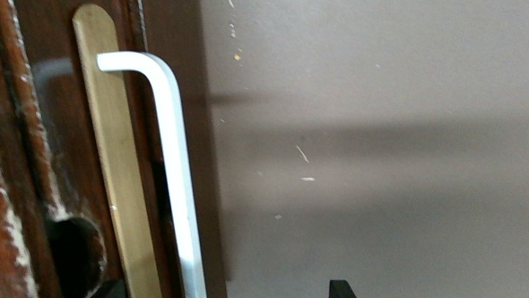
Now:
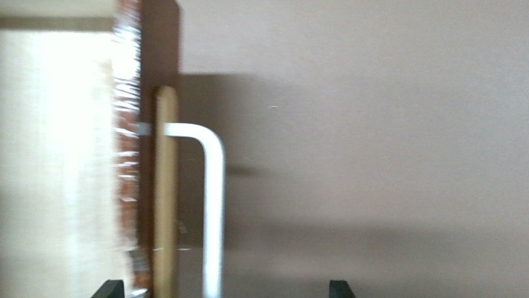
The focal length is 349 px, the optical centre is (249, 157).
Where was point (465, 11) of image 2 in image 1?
out of view
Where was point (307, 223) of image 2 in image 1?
[456, 134]
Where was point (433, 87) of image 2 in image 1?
out of view
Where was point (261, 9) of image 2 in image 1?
out of view
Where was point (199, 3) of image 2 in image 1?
out of view
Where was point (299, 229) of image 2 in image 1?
[446, 142]
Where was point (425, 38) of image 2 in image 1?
out of view
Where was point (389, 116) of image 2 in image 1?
out of view
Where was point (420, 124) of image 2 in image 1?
out of view
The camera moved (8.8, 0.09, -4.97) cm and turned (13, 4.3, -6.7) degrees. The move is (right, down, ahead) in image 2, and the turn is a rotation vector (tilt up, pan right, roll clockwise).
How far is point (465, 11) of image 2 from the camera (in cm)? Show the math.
Same point in image 1: out of view, so can't triangulate
Estimated depth ≈ 31.2 cm
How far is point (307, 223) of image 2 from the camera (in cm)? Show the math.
Same point in image 1: (456, 134)
Lens distortion: small
Corrected for the turn = (456, 134) rotated by (-13, -4.3, 6.7) degrees = (422, 235)
Parallax in x = 422 − 307 = 115 px
Pixels from centre = 422 − 249 = 173 px
Depth = (focal length × move right − pixels from centre × move ahead) / parallax = (349 × 8.8 − 173 × (-4.97)) / 115 = (3071.2 − (-859.81)) / 115 = 3931.01 / 115 = 34.2 cm
